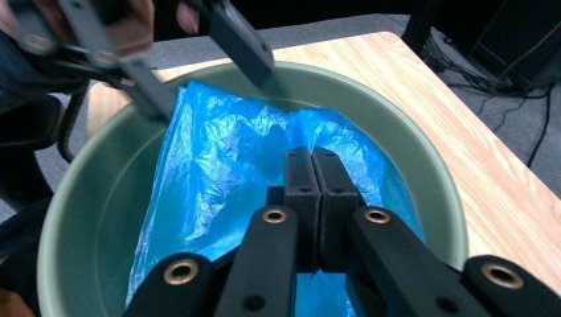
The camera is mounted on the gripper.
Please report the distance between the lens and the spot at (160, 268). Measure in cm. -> 5.6
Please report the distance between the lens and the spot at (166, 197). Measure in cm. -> 12.1
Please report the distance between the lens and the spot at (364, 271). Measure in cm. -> 6.9
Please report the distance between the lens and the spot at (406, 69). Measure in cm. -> 53.9
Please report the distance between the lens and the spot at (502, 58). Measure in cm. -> 132.7
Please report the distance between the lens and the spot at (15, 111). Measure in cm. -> 35.1
